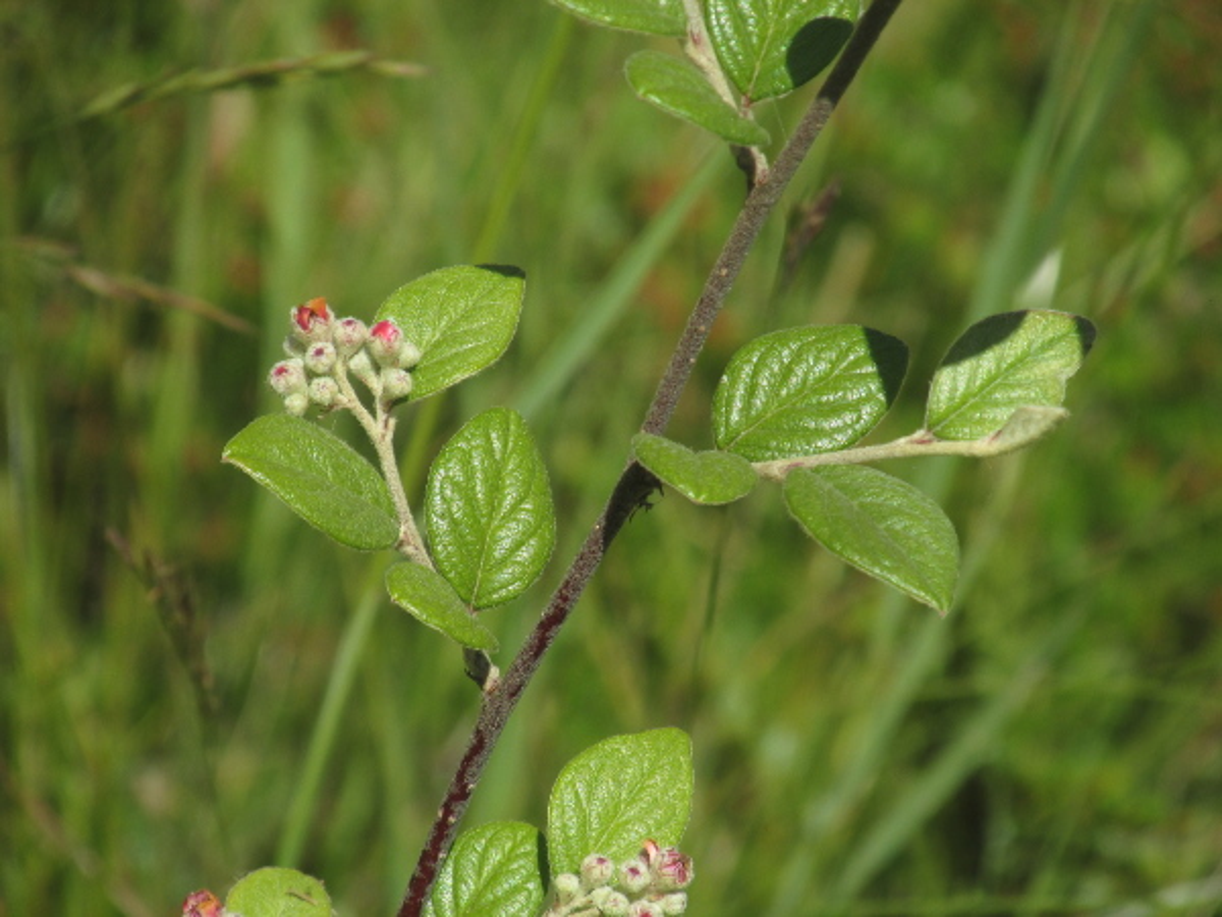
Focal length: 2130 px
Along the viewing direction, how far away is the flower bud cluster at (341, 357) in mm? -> The depth is 272 mm.
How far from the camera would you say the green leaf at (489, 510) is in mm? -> Its depth is about 269 mm.
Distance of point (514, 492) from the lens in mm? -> Depth: 270 mm.
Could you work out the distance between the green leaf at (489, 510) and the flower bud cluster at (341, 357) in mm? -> approx 28 mm
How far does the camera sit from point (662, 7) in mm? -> About 271 mm.
